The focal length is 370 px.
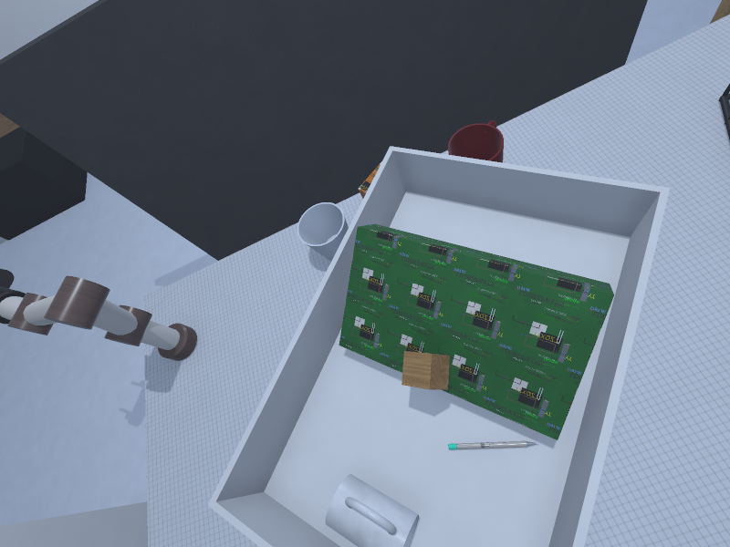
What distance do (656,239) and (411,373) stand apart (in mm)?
342

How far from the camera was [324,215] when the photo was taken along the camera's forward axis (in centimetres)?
69.6

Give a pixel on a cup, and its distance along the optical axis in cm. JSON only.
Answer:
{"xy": [323, 228], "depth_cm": 71.8}

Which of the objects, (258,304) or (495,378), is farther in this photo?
(258,304)

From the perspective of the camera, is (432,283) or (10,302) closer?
(432,283)

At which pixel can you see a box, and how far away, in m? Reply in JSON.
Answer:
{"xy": [475, 321], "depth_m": 0.478}

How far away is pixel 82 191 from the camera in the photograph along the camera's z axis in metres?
2.161

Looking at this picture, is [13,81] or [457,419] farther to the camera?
[13,81]

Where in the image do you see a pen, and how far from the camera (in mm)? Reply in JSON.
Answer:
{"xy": [491, 445], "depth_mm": 507}

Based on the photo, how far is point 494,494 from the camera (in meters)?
0.490

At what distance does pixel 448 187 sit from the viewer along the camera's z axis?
659 millimetres

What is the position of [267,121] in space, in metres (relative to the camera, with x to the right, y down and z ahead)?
(-0.235, -0.367, 0.891)

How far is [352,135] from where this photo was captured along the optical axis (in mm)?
1003

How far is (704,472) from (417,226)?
51.4cm

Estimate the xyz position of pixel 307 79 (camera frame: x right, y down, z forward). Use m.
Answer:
(-0.131, -0.439, 0.835)

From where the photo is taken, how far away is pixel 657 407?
47.8 centimetres

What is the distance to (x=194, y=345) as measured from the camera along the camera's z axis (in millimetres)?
729

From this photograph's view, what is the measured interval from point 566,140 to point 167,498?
0.943 meters

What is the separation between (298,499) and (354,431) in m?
0.128

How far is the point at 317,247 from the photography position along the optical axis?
64.2 cm

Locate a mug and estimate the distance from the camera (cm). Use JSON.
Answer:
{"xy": [362, 525], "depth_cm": 46.1}
